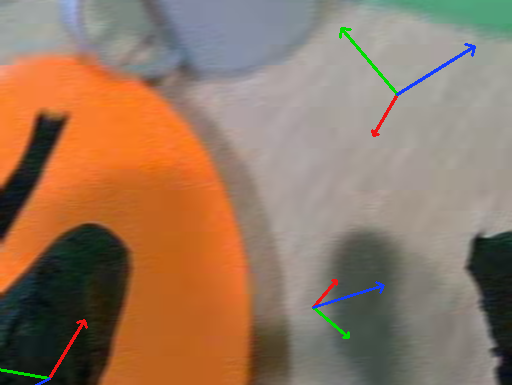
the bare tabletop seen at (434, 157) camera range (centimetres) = 18.3
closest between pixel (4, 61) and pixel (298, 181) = pixel (298, 181)
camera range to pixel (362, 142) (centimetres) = 19.5
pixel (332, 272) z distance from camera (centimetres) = 16.8
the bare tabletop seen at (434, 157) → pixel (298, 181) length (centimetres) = 4.9
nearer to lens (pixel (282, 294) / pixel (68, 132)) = pixel (282, 294)
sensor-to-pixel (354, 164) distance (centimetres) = 19.0
